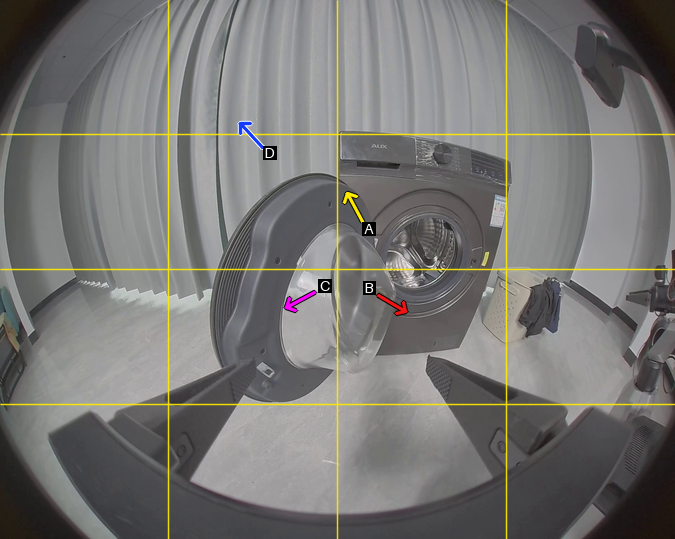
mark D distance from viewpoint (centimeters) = 78
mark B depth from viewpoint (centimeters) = 64
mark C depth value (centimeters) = 24
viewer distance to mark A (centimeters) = 32
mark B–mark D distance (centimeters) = 127
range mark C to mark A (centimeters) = 22
